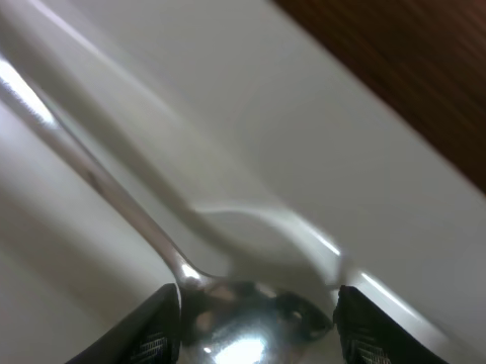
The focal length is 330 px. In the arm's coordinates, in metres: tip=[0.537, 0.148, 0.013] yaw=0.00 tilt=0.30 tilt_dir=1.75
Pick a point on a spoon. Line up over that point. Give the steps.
Spoon: pixel (245, 313)
Where the gripper would land: (257, 291)
Offset right in the image ≈ -0.004 m
Offset up in the image ≈ -0.008 m
Image right, in the arm's axes = (cos(yaw), sin(yaw)) = (cos(0.00), sin(0.00)) = (1.000, 0.000)
Image up, in the arm's axes = (-sin(yaw), cos(yaw)) = (0.000, 1.000)
Move = offset right × image right + offset up × image up = -0.004 × (1.000, 0.000) + (-0.008) × (0.000, 1.000) = (-0.004, -0.008) m
Goal = tip + move = (0.537, 0.148) + (-0.004, -0.008) = (0.533, 0.140) m
Length of the move = √((-0.004)² + (-0.008)²) = 0.009 m
Already lined up (within 0.02 m)? 0.009 < 0.02, so yes
